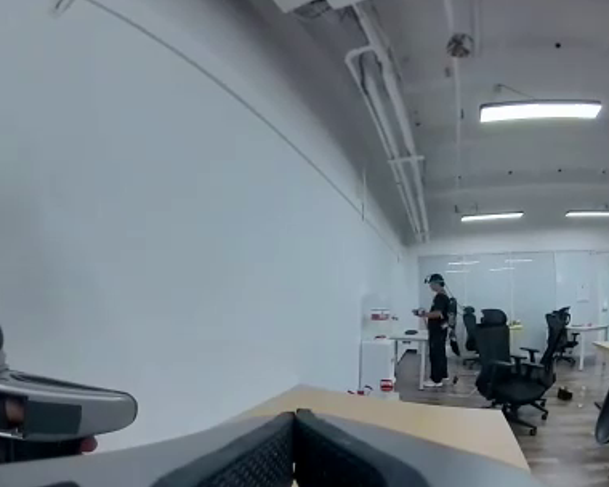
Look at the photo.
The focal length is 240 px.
Measured from the camera, point column 462, row 390 sits behind point column 204, row 194 by 1.7 m.
The distance from the camera to point column 276, row 143 comes out to 1.2 m.
Of the pair point column 311, row 157 and point column 459, row 170, the one farther out is point column 459, row 170.
Of point column 379, row 177 and point column 116, row 415, the more distant from the viewpoint is point column 379, row 177.
From point column 276, row 143 to point column 462, row 390 it is 3.5 m.
